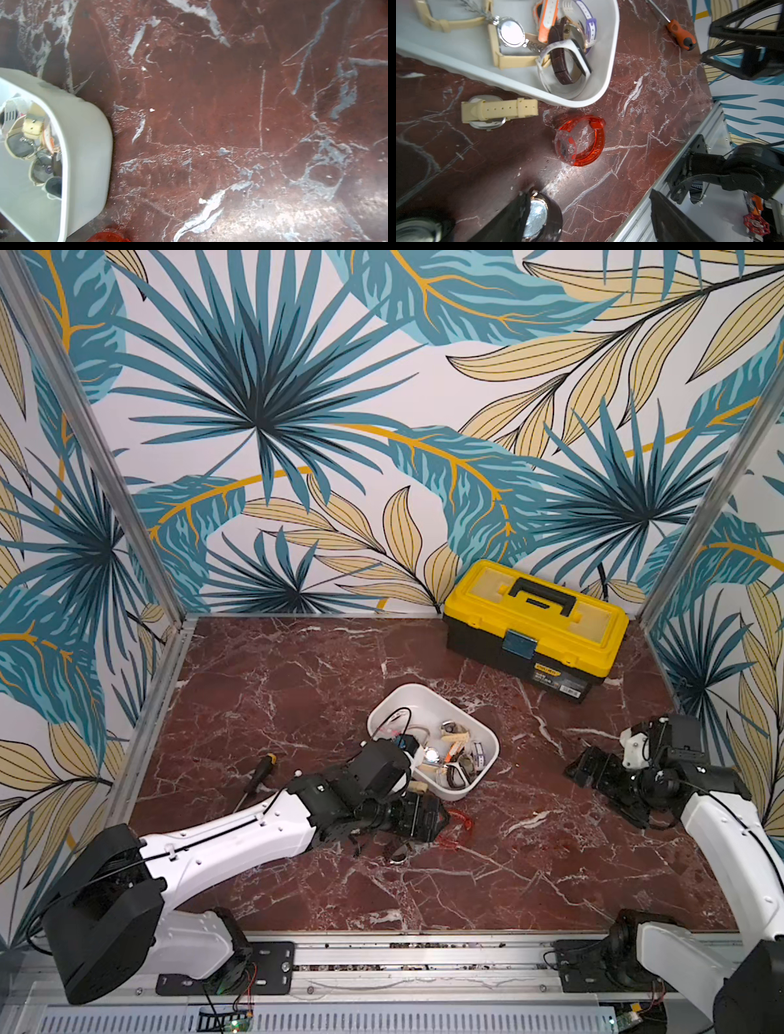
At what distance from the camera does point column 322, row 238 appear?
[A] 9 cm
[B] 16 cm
B
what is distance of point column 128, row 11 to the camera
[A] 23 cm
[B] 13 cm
A
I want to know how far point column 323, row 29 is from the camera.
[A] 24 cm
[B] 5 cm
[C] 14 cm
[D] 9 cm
C
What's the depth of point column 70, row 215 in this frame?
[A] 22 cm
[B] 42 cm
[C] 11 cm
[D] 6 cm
A
